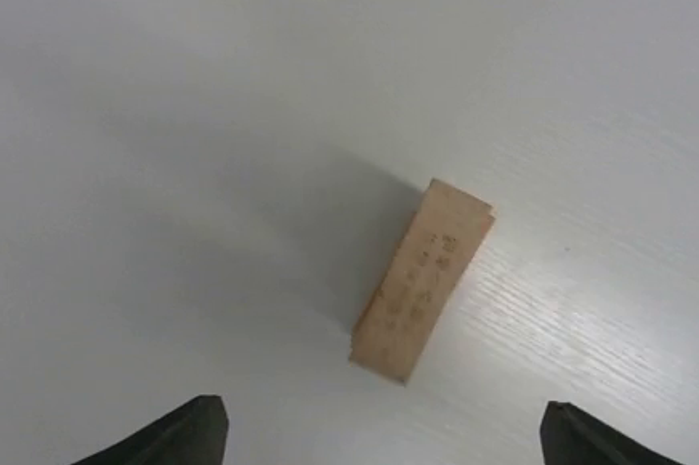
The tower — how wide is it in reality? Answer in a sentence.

The tower has a width of 29 mm.

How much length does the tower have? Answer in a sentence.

Physically, the tower is about 85 mm in length.

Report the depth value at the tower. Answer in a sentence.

The scene depth at the tower is 269 mm.

